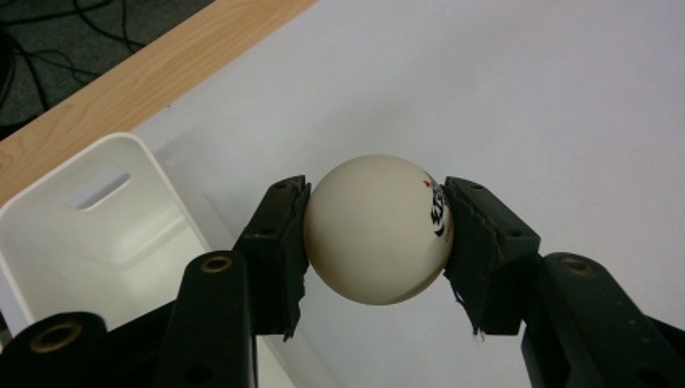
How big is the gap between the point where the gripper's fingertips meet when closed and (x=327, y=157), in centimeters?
18.8

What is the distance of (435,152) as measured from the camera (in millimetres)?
291

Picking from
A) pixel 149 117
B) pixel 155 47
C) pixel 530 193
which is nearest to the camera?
pixel 530 193

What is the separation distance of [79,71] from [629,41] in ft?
4.696

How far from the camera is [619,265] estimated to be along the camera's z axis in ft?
0.840

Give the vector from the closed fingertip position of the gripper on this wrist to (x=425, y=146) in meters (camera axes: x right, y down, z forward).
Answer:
(0.060, -0.048, 0.180)

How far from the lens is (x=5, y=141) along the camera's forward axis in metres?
0.351

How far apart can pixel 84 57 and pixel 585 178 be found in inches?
57.31

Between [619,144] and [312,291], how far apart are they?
273mm

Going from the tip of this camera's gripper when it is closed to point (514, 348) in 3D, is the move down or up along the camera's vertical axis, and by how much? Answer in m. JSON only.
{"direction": "down", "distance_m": 0.101}

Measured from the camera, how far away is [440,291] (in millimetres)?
259

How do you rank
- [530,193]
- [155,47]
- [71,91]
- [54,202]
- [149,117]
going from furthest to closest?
[71,91] > [155,47] > [149,117] > [530,193] > [54,202]

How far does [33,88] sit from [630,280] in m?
1.581

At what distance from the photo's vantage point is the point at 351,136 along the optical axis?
301 millimetres

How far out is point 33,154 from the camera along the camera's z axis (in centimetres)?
34.4

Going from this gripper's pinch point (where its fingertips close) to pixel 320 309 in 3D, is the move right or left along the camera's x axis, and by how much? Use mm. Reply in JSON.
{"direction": "left", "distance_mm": 26}

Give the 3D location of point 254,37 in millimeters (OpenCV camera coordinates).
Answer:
(-92, -164, 367)

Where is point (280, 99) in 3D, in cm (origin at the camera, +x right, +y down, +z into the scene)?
(-5.6, -8.6, 31.7)

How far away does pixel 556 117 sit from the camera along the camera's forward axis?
29.3cm

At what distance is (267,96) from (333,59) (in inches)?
2.78

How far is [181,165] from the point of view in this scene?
0.304 meters

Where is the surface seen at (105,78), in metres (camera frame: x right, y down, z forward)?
(-0.249, -0.122, 0.365)

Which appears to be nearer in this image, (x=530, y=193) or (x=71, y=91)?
(x=530, y=193)

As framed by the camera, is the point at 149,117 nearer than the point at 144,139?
No

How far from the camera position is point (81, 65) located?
1.159 m

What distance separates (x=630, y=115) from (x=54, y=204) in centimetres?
43.2

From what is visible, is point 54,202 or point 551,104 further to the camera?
point 551,104
